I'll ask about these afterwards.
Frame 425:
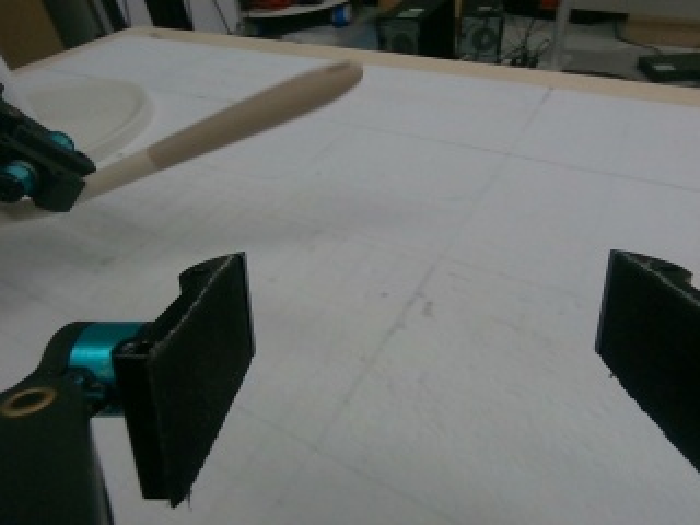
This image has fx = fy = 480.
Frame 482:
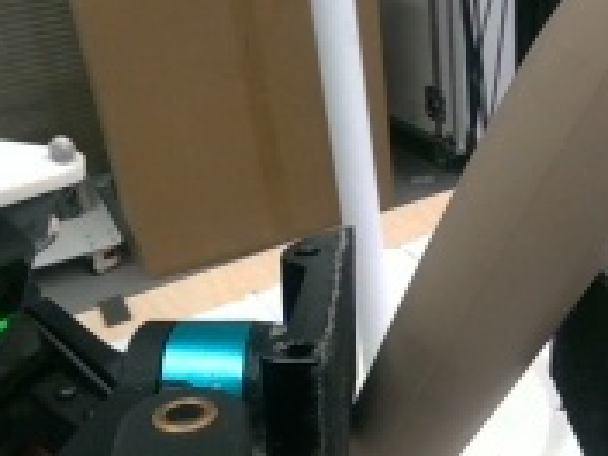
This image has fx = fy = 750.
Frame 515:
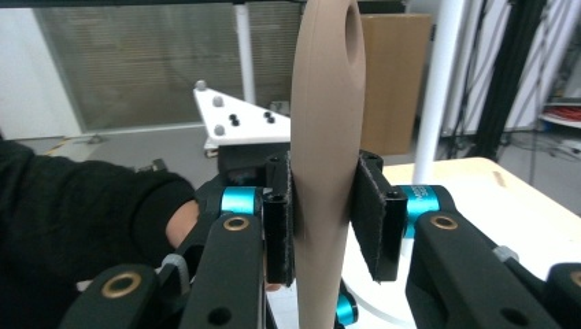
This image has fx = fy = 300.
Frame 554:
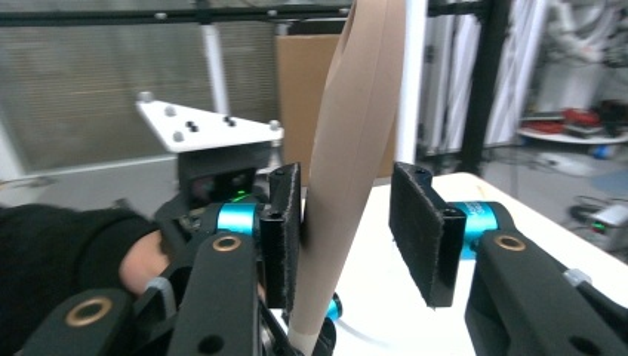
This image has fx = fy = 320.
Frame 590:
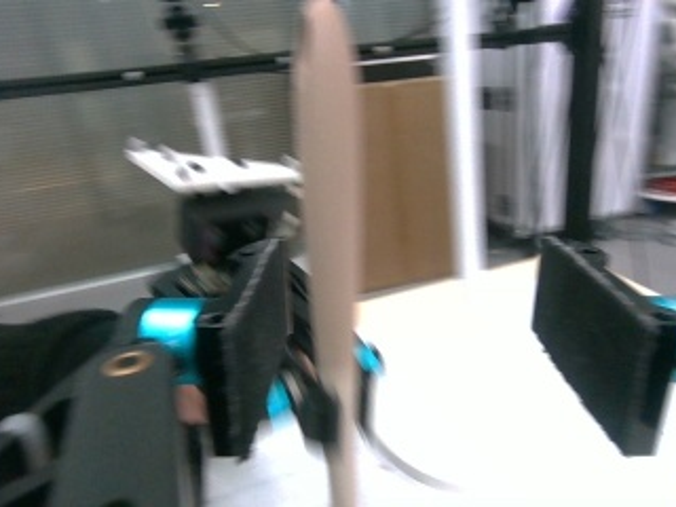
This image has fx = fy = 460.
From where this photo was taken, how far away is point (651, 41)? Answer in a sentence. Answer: I'd say 79.9 in.
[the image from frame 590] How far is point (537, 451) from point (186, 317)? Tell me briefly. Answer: About 14.5 in apart.
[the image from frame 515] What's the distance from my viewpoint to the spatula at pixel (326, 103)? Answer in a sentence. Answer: Its depth is about 3.2 in.
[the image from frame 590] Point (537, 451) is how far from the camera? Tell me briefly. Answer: Estimated at 14.2 in.
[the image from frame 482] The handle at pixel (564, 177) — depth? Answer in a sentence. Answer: The camera is 2.9 in from the handle at pixel (564, 177).
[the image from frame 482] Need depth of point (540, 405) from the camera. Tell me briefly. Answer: Roughly 16.0 in from the viewpoint.
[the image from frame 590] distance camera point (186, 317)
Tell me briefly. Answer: Somewhere near 3.2 in.
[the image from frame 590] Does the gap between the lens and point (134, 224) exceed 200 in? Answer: No.
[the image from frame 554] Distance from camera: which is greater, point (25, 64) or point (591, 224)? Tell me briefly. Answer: point (25, 64)
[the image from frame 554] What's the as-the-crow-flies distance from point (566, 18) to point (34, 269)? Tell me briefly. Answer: Best guess: 119.8 in.
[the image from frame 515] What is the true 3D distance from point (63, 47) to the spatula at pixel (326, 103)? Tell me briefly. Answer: Just about 116.2 in.
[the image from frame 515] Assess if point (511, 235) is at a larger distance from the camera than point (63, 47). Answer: No.
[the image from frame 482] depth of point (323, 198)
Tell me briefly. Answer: 82.0 in or so.
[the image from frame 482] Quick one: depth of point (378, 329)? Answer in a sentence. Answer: The depth is 15.5 in.
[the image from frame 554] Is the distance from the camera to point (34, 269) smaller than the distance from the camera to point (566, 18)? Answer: Yes.
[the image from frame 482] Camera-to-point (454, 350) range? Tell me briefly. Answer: 3.3 in.
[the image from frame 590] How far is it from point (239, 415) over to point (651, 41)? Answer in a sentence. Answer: They're about 104.2 in apart.
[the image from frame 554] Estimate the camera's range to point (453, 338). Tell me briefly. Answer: Close to 13.3 in.
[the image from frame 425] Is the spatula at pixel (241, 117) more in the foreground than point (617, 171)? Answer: Yes.
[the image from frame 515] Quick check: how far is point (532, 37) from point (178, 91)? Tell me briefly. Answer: About 92.9 in, straight-line.
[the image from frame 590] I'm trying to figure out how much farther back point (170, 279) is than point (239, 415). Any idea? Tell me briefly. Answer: Roughly 6.2 in farther from the camera.
